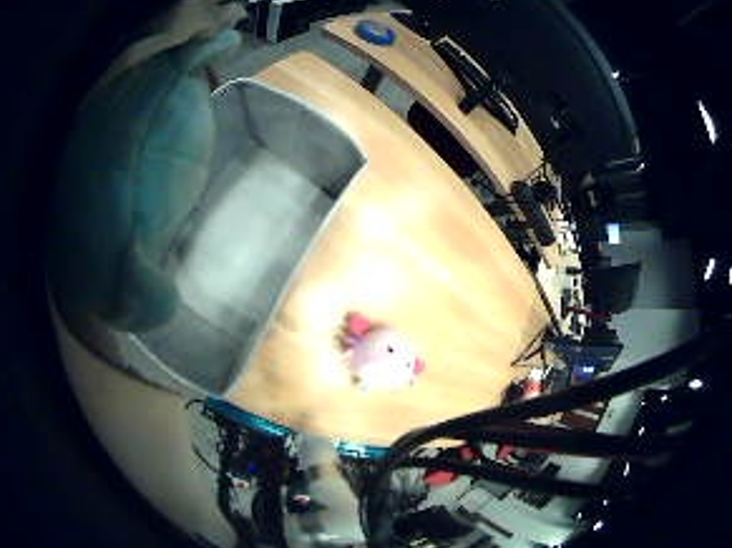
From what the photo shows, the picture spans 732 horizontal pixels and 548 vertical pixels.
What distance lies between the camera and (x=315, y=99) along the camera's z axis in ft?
0.999

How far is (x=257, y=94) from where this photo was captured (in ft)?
0.513

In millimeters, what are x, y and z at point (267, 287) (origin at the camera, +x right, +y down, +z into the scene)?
(-171, 27, 313)

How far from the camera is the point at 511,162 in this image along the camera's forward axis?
44.9 centimetres

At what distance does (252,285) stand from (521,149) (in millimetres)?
972

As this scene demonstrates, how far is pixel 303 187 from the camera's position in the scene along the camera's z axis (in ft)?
1.037

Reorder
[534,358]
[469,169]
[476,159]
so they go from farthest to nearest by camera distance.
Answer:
[534,358] > [469,169] > [476,159]

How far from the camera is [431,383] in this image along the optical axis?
1.496 feet

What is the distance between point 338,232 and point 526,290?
30.19 inches

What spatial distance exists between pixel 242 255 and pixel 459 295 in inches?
19.60

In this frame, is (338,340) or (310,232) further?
(338,340)

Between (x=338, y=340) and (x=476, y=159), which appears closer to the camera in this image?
(x=338, y=340)

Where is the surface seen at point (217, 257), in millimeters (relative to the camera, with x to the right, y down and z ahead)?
(-258, -20, 279)

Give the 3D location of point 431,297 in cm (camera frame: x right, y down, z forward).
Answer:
(15.5, 6.0, 43.5)

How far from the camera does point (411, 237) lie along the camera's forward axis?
1.335 feet

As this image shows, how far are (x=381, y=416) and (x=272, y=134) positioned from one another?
0.627m

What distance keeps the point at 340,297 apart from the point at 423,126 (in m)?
0.839

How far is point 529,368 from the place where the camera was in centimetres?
77.7

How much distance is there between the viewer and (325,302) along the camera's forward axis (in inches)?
13.96

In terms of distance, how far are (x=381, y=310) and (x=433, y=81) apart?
2.054 feet

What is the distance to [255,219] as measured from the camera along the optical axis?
0.296 meters

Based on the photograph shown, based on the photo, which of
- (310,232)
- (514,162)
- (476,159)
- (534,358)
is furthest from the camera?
(534,358)

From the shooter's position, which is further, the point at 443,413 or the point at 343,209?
the point at 443,413
